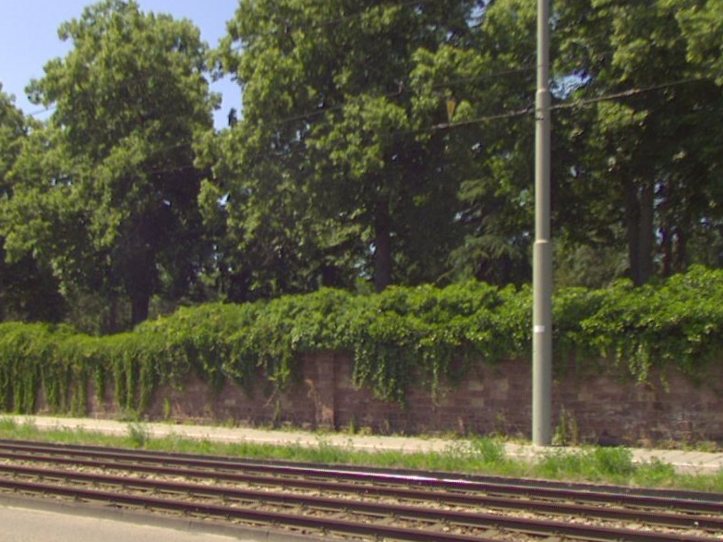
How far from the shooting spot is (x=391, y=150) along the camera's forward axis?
2556cm

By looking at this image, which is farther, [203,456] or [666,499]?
[203,456]

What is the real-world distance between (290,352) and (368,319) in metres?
2.41

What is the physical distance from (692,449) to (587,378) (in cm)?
327

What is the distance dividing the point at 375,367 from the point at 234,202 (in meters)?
11.5

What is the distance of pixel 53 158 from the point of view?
3477cm

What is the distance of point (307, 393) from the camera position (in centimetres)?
2286

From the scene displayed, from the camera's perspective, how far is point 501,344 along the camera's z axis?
20351mm

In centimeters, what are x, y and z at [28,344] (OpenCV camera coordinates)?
(-1138, 241, 3009)

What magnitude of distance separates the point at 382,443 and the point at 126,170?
19104 mm

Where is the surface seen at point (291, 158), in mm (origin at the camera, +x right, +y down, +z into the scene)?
(-2036, -3068, 26259)

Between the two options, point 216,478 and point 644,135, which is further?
point 644,135

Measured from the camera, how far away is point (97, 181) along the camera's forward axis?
1375 inches

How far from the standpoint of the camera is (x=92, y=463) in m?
14.3

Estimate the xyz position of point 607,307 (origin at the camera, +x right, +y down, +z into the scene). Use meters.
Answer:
(4.72, 0.73, 19.23)

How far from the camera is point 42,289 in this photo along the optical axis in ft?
154

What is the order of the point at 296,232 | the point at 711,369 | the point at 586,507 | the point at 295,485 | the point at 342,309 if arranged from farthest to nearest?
the point at 296,232
the point at 342,309
the point at 711,369
the point at 295,485
the point at 586,507

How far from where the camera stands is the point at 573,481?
1305 centimetres

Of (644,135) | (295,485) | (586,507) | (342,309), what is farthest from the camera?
(644,135)

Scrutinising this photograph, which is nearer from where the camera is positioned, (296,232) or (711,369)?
(711,369)

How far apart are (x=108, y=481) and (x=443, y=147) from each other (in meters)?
14.4

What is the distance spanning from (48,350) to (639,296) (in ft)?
62.5

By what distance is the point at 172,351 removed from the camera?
84.3 feet
